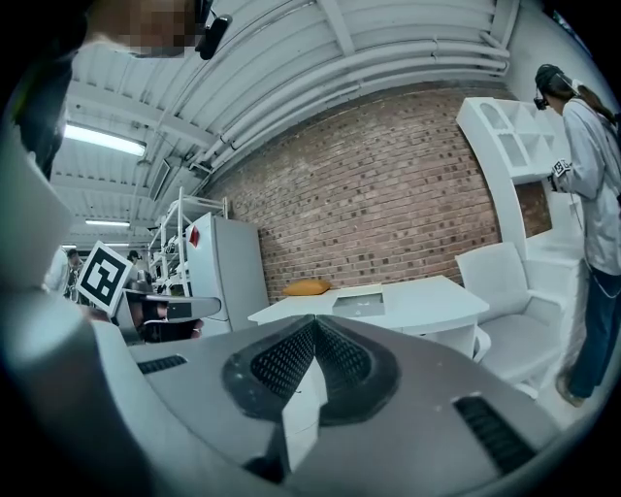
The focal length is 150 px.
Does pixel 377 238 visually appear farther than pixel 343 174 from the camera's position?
No

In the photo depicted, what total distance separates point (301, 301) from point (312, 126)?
1.679 metres

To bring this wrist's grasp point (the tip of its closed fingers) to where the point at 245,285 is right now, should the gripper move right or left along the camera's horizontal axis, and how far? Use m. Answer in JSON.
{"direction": "left", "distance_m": 0.602}

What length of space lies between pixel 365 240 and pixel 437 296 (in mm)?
636

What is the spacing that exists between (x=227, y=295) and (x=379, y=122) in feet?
6.374

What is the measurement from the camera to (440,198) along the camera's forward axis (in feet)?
2.815

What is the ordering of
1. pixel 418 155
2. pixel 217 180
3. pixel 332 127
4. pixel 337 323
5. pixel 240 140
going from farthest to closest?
pixel 217 180, pixel 240 140, pixel 332 127, pixel 418 155, pixel 337 323

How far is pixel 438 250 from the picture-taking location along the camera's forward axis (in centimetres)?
87.1

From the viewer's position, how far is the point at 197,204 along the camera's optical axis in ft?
4.731

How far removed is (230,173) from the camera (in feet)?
6.062

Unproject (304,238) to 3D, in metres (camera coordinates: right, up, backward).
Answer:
(-0.100, 0.049, -1.321)

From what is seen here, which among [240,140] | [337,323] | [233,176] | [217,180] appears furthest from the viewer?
[217,180]

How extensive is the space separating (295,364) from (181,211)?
1820 mm

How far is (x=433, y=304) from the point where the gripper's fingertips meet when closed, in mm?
697

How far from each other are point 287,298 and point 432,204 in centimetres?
134.4

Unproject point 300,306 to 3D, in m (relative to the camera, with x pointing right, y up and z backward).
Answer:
(-0.098, -0.414, -0.918)

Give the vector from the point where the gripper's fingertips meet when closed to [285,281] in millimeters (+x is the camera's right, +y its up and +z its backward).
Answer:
(-284, -317, -1298)

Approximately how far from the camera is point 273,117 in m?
1.194

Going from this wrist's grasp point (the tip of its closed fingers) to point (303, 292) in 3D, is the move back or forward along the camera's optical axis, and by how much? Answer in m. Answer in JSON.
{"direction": "forward", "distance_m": 1.025}

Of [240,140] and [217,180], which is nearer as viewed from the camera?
[240,140]

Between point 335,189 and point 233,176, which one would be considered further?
point 233,176

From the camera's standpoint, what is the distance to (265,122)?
1.231 m

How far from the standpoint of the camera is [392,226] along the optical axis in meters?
1.014

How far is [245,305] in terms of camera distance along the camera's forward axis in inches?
44.26

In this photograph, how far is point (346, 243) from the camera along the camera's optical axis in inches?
45.67

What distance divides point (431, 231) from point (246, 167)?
2.116 meters

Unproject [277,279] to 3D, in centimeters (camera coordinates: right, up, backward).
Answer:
(-39.2, -36.4, -145.1)
